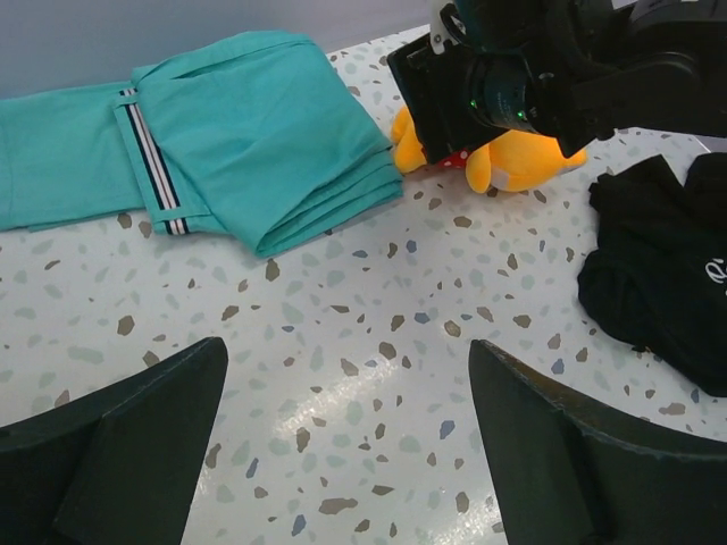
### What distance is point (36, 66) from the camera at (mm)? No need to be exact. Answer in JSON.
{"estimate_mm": 438}

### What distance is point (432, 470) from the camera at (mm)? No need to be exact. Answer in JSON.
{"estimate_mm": 383}

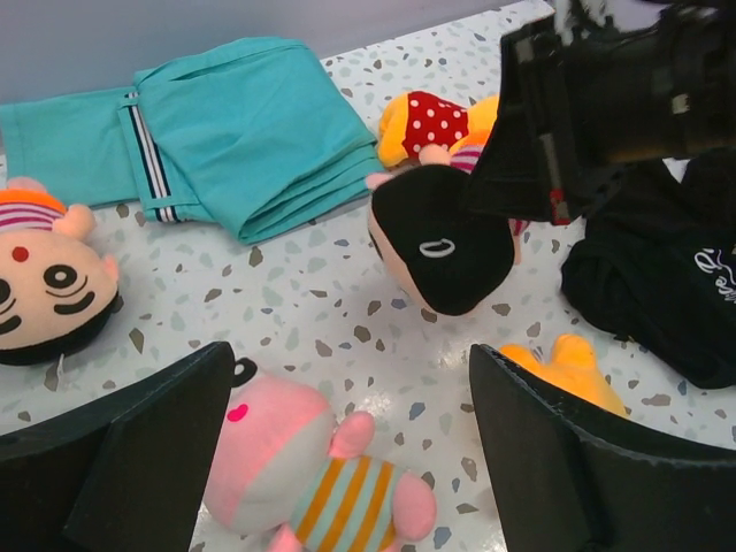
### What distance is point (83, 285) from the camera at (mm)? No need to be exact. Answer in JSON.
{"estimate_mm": 363}

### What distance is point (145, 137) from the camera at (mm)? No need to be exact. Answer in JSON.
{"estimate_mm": 493}

